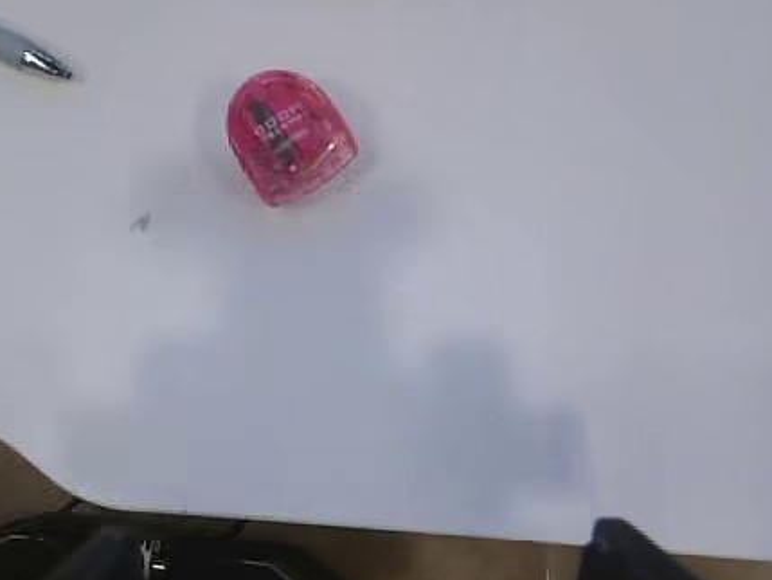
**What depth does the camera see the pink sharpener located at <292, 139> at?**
It's about 28.7 centimeters away.

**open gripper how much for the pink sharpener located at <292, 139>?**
I'd say 3.7 centimeters.

